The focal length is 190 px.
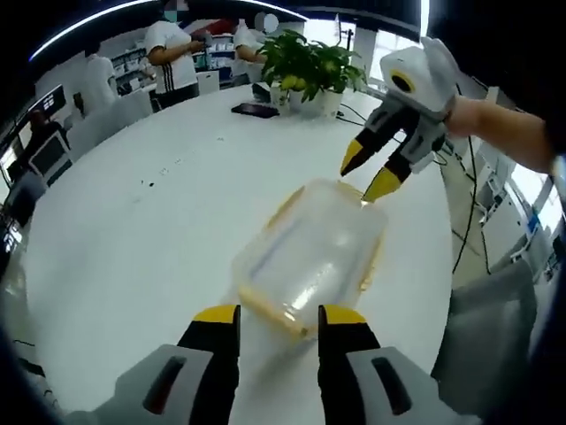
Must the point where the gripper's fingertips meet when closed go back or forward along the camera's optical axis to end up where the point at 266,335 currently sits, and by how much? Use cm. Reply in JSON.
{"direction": "forward", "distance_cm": 5.1}

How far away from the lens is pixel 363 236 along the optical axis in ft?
0.889

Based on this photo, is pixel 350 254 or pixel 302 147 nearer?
pixel 350 254

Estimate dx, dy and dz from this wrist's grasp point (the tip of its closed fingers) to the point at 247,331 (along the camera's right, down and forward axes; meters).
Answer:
(-0.033, 0.071, 0.051)

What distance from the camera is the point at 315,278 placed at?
8.80 inches

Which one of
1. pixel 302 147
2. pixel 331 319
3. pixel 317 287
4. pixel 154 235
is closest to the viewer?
pixel 331 319

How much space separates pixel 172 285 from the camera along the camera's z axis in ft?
0.645

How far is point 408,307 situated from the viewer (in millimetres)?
198

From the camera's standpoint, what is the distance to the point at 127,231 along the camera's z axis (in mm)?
235

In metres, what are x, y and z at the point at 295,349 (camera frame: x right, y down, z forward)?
(0.017, 0.140, 0.166)

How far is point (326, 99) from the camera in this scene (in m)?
0.530

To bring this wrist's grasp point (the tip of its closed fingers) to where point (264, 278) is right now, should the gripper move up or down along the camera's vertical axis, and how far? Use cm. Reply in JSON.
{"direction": "down", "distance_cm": 2.1}

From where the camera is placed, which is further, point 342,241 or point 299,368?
point 342,241

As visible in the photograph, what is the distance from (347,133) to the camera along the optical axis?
1.735 ft

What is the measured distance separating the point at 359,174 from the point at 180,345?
0.415m

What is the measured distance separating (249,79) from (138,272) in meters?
1.350

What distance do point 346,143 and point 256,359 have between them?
0.525m

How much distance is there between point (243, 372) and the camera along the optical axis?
0.472ft

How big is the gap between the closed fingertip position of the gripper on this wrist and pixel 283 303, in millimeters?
89

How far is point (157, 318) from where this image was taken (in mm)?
166

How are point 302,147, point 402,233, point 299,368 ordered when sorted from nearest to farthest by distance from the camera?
1. point 299,368
2. point 402,233
3. point 302,147

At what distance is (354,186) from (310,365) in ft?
1.042

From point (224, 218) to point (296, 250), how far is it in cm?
11.6

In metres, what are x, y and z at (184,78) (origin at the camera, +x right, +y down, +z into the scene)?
(-0.622, -0.916, 0.837)

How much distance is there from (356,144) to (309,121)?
16.53 inches

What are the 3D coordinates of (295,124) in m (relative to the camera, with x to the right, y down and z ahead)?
(0.049, -0.295, 0.528)

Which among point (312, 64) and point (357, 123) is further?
point (357, 123)
